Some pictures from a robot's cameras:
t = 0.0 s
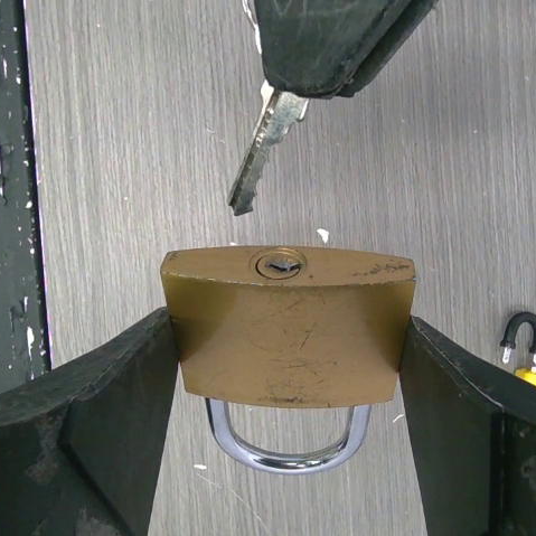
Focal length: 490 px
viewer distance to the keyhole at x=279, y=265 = 0.13m.
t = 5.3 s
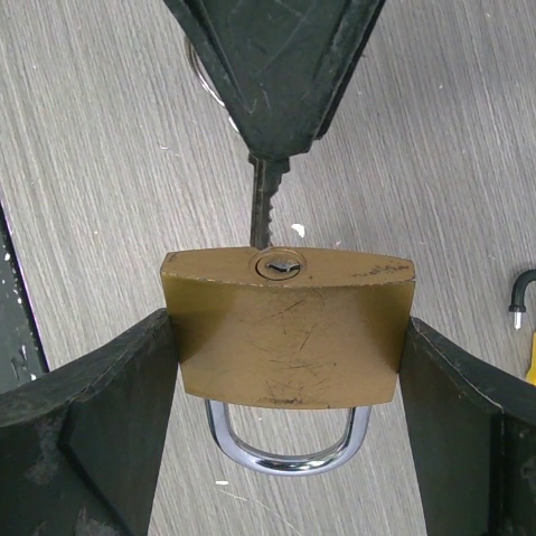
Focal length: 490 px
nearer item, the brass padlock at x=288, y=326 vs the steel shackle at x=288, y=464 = The brass padlock.
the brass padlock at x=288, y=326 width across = 0.07m.
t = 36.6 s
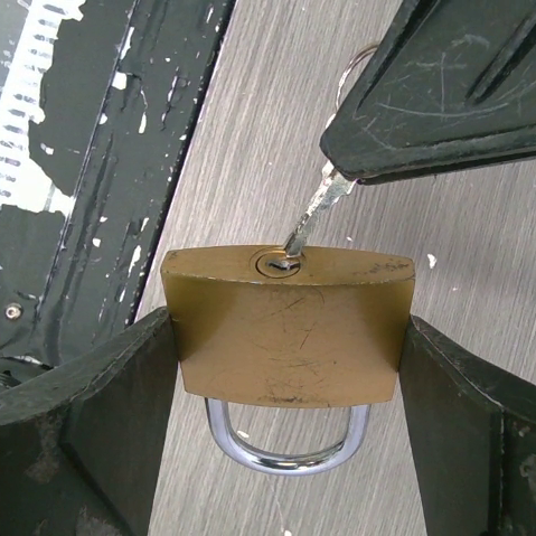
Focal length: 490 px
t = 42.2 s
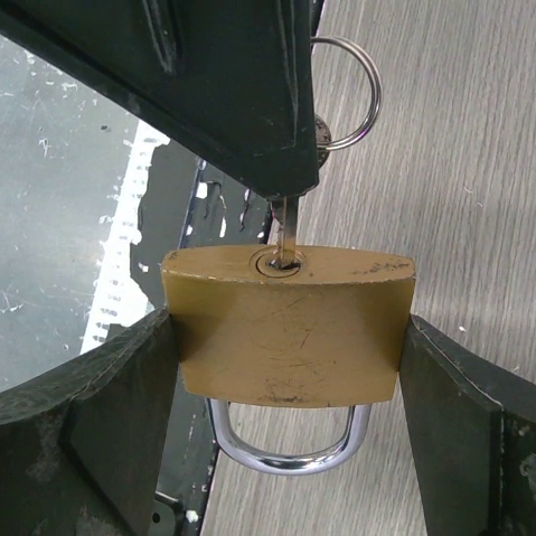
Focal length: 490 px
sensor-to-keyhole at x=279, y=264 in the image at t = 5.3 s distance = 0.13m.
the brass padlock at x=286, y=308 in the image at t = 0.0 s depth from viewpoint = 0.13m.
